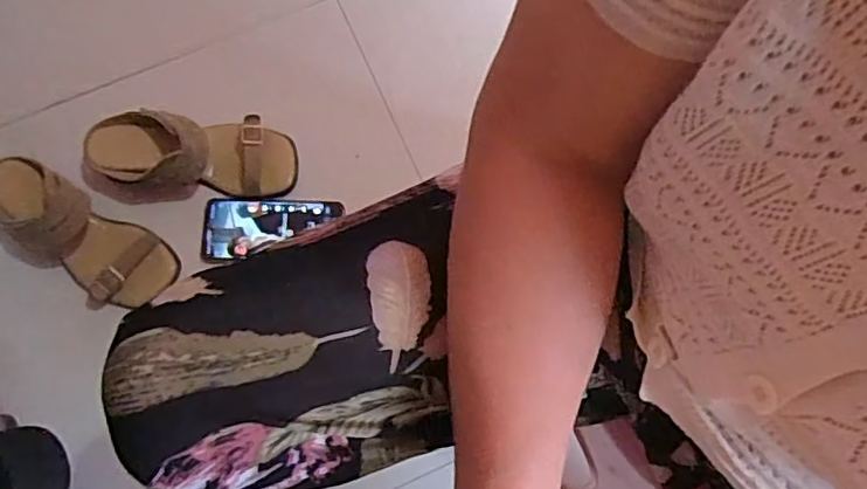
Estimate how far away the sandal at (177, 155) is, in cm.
79.1
